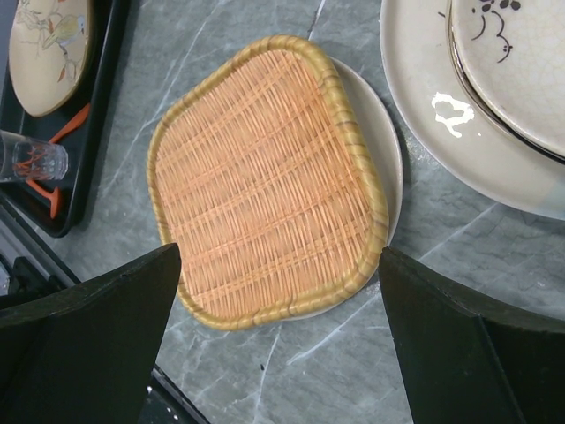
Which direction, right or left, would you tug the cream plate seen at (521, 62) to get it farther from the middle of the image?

right

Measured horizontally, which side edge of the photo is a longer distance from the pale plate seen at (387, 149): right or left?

left

